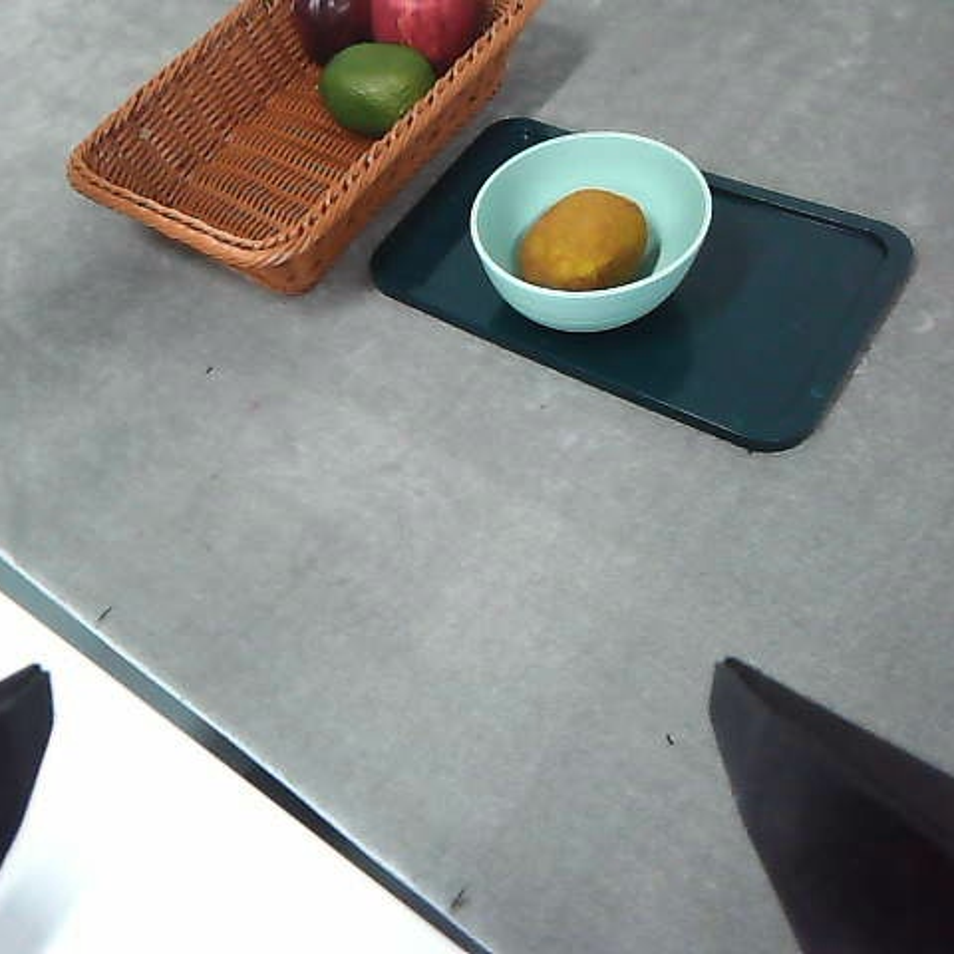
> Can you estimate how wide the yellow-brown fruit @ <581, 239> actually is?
About 65 mm.
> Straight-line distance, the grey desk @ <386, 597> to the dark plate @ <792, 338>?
About 246 mm.
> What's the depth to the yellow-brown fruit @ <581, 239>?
About 460 mm.
